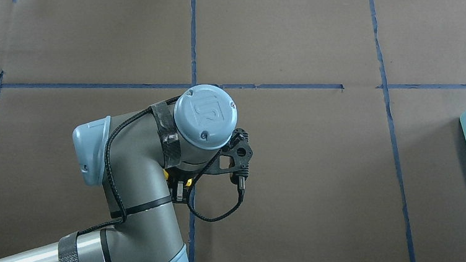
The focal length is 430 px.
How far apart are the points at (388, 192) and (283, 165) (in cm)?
20.3
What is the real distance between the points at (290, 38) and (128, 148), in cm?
57.1
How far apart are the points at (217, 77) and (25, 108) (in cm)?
39.6
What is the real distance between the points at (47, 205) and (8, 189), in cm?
8.5
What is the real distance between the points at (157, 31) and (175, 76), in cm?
12.0
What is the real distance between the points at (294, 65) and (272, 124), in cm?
14.8
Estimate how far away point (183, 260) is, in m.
0.507
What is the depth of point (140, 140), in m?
0.499
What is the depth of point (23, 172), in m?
0.828
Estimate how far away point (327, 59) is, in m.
0.927
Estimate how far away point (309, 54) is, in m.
0.929
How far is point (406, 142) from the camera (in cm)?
85.8
